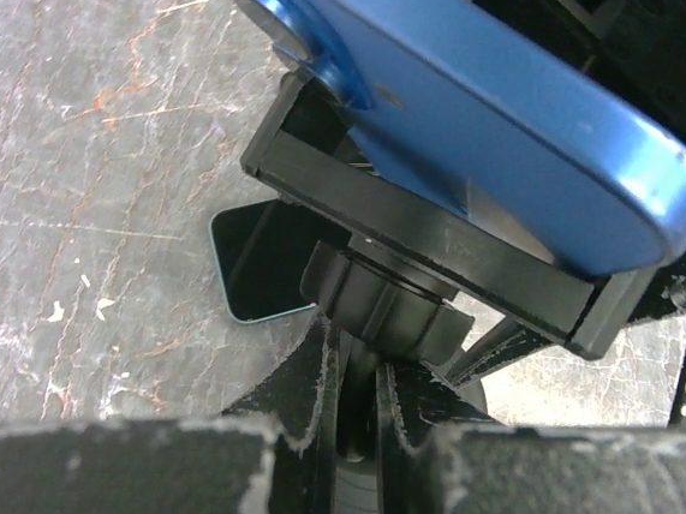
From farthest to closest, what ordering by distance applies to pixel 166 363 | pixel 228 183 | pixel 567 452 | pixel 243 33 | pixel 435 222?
pixel 243 33, pixel 228 183, pixel 166 363, pixel 435 222, pixel 567 452

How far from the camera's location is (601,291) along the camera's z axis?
3.84 inches

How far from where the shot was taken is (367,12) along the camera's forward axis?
58mm

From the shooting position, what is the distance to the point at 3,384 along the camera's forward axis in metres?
0.281

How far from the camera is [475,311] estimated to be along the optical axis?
31.4 centimetres

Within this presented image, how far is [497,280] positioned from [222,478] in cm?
7.3

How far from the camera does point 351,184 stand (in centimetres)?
9.8

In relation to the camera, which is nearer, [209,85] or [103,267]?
[103,267]

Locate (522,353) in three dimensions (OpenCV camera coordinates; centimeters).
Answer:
(4.8, 2.6, 13.8)

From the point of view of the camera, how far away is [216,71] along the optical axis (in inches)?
13.69

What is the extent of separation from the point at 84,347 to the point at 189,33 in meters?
0.214

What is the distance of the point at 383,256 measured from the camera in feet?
0.337

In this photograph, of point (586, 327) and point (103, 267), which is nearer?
point (586, 327)

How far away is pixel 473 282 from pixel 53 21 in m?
0.367

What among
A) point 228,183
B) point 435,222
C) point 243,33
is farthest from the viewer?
point 243,33

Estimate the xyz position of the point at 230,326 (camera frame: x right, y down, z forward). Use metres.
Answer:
(-0.064, 0.039, 0.299)

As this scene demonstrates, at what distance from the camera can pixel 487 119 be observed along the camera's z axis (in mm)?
61

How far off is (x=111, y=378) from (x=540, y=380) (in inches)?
9.60

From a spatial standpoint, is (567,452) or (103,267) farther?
(103,267)

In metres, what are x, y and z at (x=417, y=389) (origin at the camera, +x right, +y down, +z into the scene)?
(0.013, 0.023, 0.089)

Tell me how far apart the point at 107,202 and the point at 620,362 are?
1.071ft

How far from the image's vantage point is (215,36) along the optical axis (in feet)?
1.167

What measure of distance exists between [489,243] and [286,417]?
0.158ft
